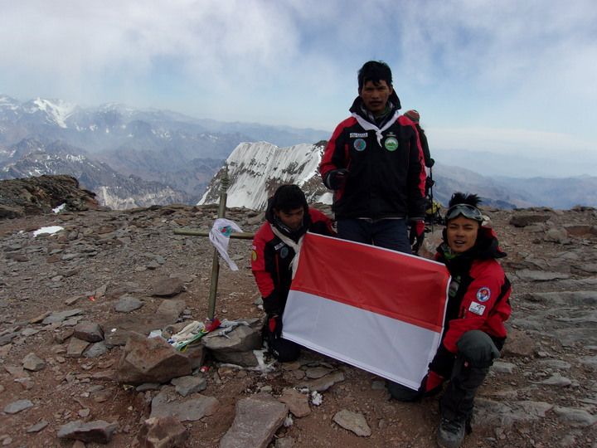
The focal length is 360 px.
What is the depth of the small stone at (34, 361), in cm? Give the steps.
Opposite edges: (21, 363), (45, 363)
Physical span ≈ 31.8 cm
Span in the image = 45 - 21 = 24 px
Depth = focal length × physical span / span in the image = 360 × 31.8 / 24 = 477.0 cm
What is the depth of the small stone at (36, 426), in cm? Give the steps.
Opposite edges: (27, 432), (48, 422)
Physical span ≈ 24.5 cm
Span in the image = √((48 - 27)² + (432 - 422)²) = 23 px
Depth = focal length × physical span / span in the image = 360 × 24.5 / 23 = 383.5 cm
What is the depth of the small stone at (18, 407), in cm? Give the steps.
Opposite edges: (4, 412), (31, 401)
Physical span ≈ 33.7 cm
Span in the image = √((31 - 4)² + (412 - 401)²) = 29 px
Depth = focal length × physical span / span in the image = 360 × 33.7 / 29 = 418.3 cm
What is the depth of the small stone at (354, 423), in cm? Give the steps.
Opposite edges: (334, 414), (371, 432)
Physical span ≈ 43.0 cm
Span in the image = √((371 - 334)² + (432 - 414)²) = 41 px
Depth = focal length × physical span / span in the image = 360 × 43.0 / 41 = 377.6 cm
